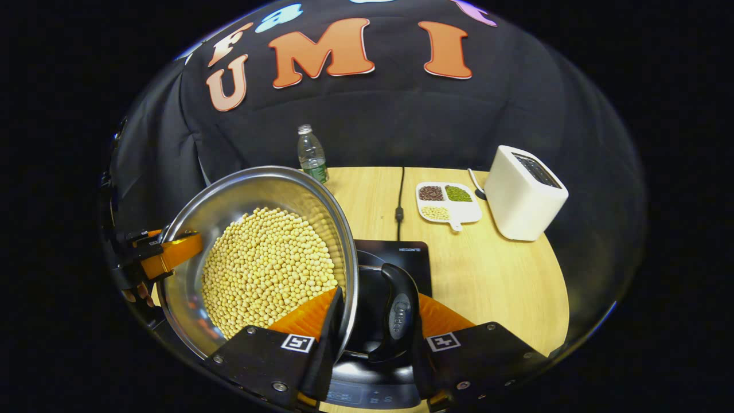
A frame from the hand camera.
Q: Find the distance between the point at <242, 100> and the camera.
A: 46.1 centimetres
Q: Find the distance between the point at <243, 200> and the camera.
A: 20.7 centimetres
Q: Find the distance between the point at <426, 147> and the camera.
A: 57.4 centimetres
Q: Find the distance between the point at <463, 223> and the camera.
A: 39.6 centimetres
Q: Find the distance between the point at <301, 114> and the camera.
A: 52.9 centimetres
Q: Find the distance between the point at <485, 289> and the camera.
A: 28.0 centimetres
